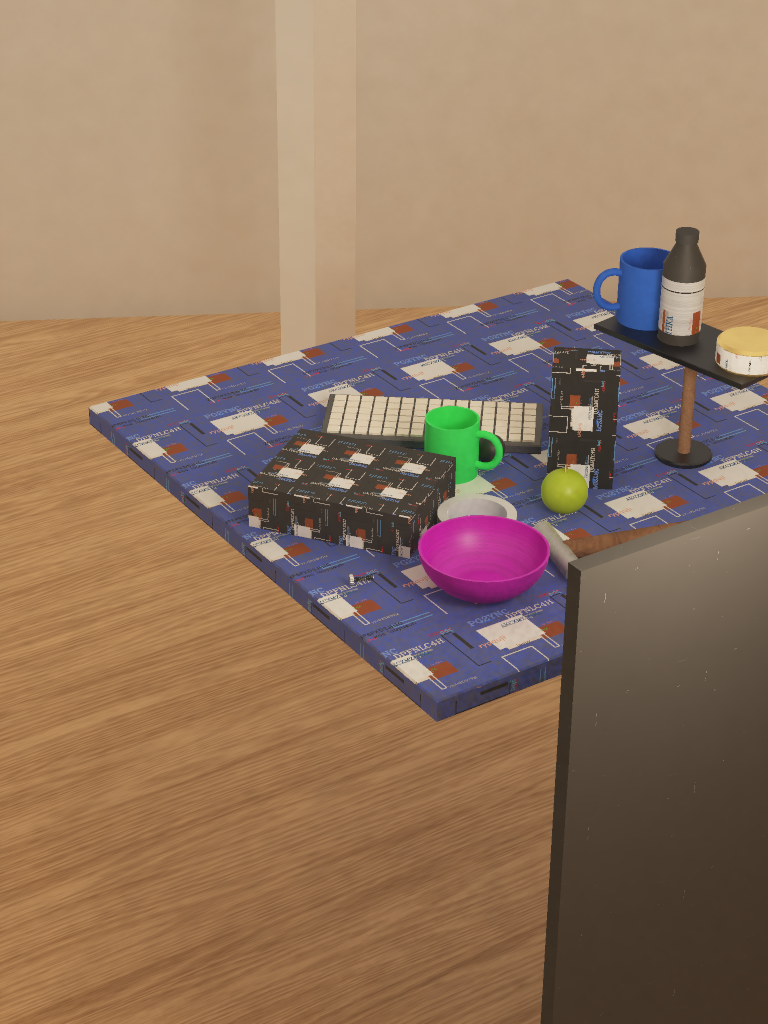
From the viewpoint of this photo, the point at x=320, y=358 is 3.11 m away.
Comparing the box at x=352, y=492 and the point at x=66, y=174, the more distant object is the point at x=66, y=174.
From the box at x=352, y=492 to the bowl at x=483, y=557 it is 0.19 m.
